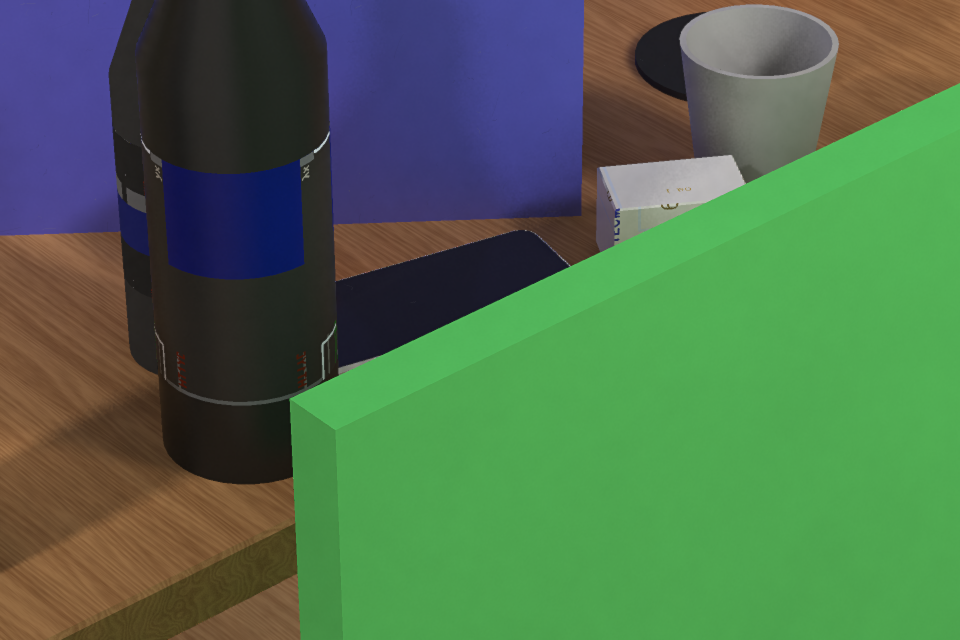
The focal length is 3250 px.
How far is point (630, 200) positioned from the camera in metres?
1.471

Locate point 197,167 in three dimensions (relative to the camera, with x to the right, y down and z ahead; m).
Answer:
(-0.111, -0.060, 1.278)

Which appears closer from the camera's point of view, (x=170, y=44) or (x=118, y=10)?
(x=170, y=44)

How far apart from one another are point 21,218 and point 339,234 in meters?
0.149

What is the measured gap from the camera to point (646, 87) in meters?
1.645

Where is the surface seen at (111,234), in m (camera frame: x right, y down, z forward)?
(-0.173, -0.040, 1.528)

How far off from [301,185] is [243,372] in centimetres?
8.6

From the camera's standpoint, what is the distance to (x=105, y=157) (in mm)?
1508

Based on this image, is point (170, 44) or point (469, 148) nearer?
point (170, 44)

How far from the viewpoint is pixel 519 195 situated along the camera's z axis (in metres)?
1.532

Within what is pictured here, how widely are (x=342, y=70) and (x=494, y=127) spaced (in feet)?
0.252

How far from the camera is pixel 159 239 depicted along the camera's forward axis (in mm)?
1313

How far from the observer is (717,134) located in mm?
1515

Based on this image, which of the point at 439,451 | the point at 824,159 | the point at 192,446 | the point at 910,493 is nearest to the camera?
the point at 439,451

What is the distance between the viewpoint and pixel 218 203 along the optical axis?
1285 millimetres

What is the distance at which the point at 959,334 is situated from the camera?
41.66 inches

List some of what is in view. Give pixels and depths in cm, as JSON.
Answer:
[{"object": "cup", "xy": [757, 84], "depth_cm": 148.8}]

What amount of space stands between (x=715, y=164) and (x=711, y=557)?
0.504 meters
